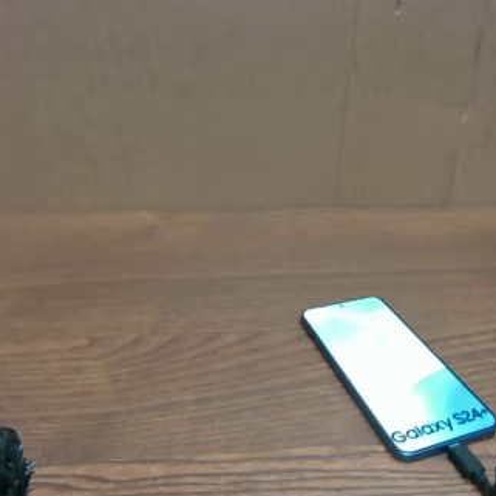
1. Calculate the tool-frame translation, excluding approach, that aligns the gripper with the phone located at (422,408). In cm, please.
right by 9.7 cm, down by 14.4 cm
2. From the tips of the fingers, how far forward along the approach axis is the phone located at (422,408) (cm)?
18.2 cm
